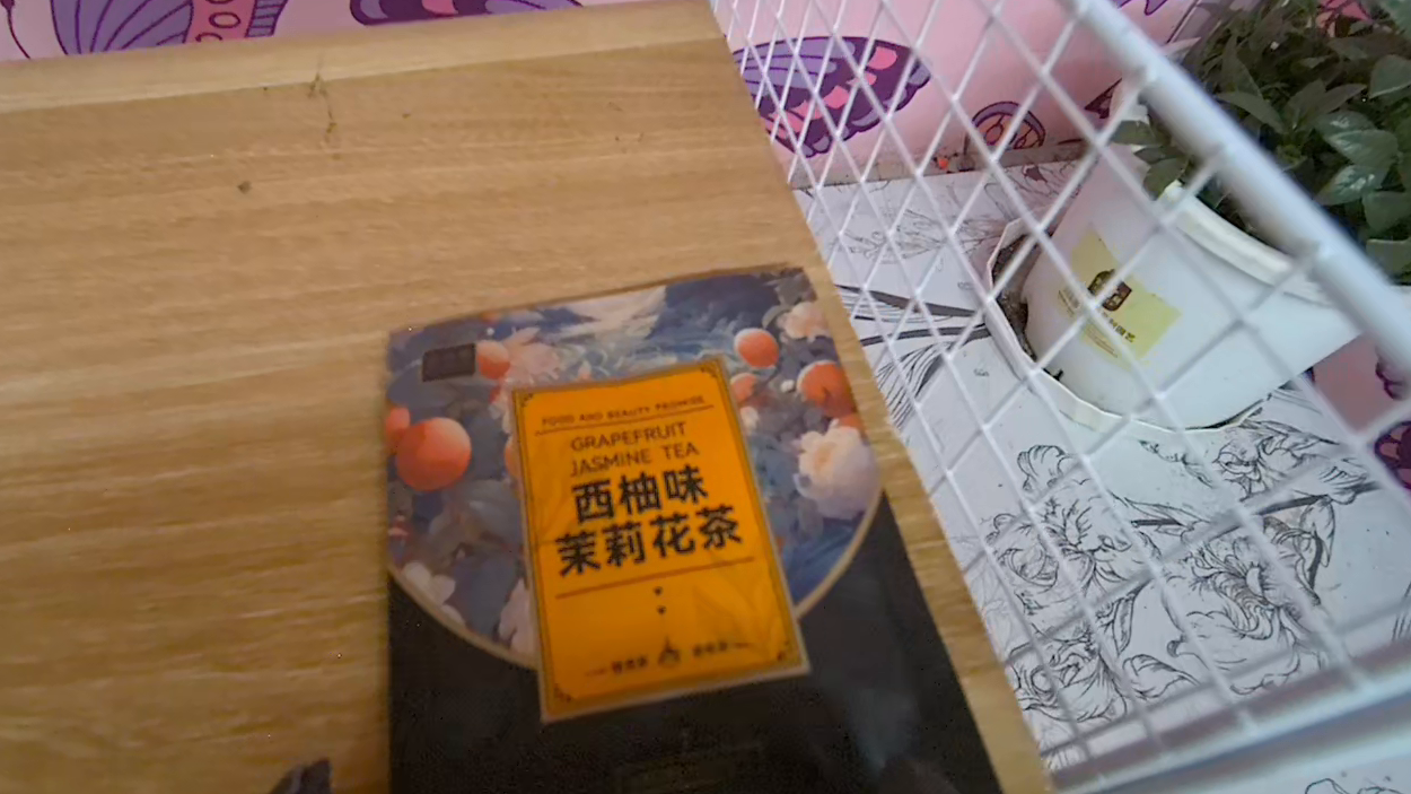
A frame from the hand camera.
Does the orange-label tea bag at (651, 551) fit in 0.016 m of space side to side? Yes or no?
no
Hey, which is nearer the camera, the green plant or the orange-label tea bag at (651, 551)? Answer in a sentence.
The orange-label tea bag sits closer.
